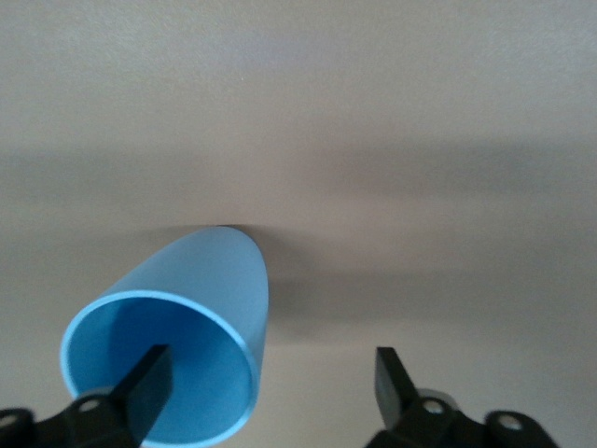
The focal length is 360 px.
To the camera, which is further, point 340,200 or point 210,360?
point 340,200

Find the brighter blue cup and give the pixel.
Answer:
(182, 308)

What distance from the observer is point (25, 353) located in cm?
27.0

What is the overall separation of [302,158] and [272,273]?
7.9cm

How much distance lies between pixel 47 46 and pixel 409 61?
19.8 cm

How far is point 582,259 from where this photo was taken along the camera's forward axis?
8.96 inches

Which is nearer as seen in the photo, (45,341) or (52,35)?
(52,35)

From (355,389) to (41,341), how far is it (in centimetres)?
23.7

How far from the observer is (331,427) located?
0.28 meters

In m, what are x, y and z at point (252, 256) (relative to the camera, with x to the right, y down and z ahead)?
(-0.028, 0.017, 0.206)

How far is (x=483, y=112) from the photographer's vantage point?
0.655 feet

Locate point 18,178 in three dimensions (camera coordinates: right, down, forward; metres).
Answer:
(-0.177, -0.029, 0.223)

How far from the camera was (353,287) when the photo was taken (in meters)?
0.24

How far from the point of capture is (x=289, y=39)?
0.626ft

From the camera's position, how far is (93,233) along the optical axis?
23.4 cm

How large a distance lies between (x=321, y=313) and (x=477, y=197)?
12.4 centimetres

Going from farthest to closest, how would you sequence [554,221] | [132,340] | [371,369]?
[371,369] → [554,221] → [132,340]

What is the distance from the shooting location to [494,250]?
228 millimetres
